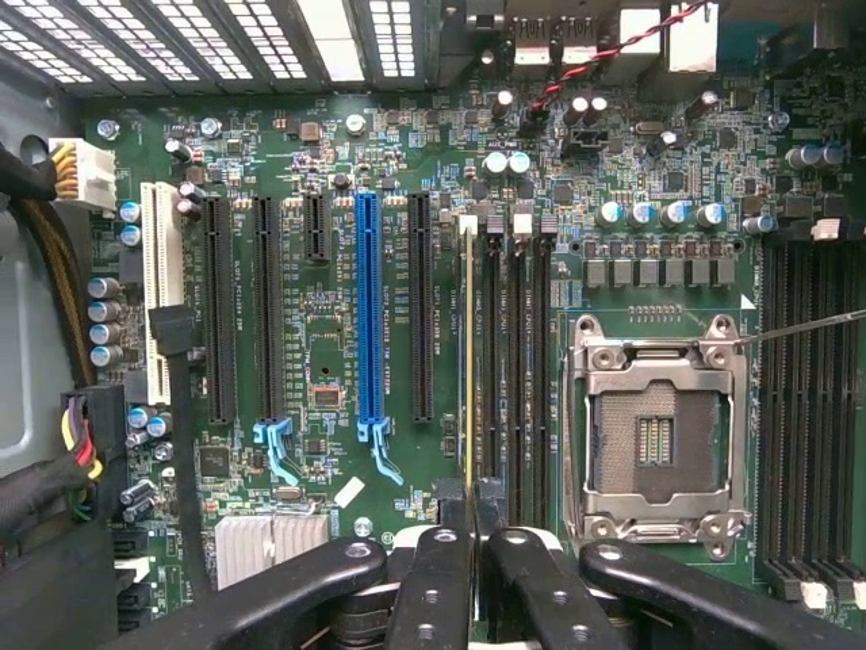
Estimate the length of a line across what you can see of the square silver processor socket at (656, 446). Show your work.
Real span: about 8.4 cm
Edges: (655, 339), (657, 542)
Apparent span = sqrt((657 - 655)^2 + (542 - 339)^2) = 203 px
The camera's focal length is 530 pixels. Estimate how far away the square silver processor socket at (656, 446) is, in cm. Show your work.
Depth = focal length * real span / apparent span = 530 * 8.4 / 203 = 21.9 cm
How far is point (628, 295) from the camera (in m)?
0.218
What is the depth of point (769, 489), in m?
0.218
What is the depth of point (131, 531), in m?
0.223
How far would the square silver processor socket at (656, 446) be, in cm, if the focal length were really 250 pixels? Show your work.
Depth = focal length * real span / apparent span = 250 * 8.4 / 203 = 10.3 cm
